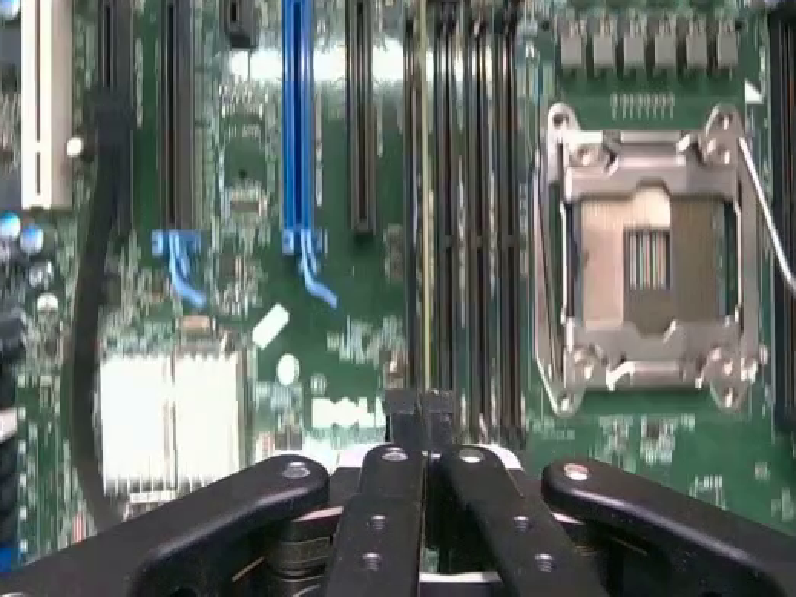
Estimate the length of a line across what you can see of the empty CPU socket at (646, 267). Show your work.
Real size ≈ 8.5 cm
Edge pixels: (644, 132), (649, 388)
Size in pixels = √((649 − 644)² + (388 − 132)²) = 256 px
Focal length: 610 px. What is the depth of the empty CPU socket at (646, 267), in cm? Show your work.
Distance from the camera = focal length × real size ÷ size in pixels = 610 × 8.5 ÷ 256 = 20.3 cm
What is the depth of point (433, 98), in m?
0.20
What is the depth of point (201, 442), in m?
0.19
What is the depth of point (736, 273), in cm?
20.1
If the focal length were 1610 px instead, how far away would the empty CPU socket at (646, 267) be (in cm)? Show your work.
Distance from the camera = focal length × real size ÷ size in pixels = 1610 × 8.5 ÷ 256 = 53.5 cm
